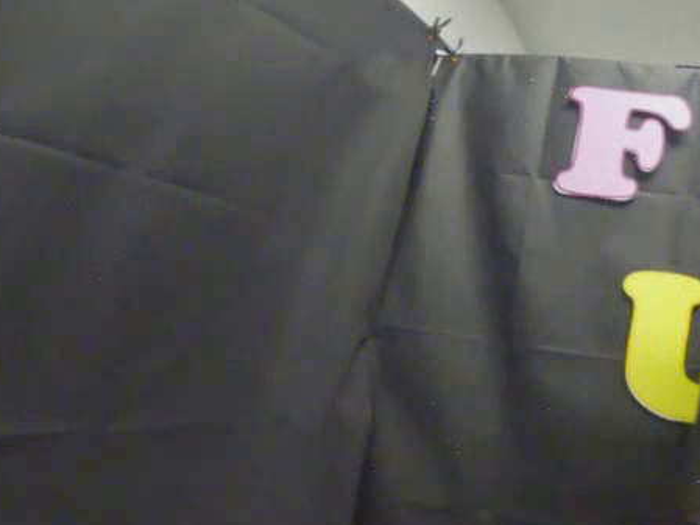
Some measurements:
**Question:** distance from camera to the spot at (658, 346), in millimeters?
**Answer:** 808 mm.

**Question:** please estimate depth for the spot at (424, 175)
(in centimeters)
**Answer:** I'd estimate 119.4 cm.

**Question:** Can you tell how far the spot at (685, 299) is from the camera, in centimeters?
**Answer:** Roughly 80.1 cm.

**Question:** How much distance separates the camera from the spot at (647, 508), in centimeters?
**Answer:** The camera is 72.8 cm from the spot at (647, 508).

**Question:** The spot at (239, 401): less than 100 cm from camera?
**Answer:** yes

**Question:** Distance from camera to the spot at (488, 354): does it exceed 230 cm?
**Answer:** no

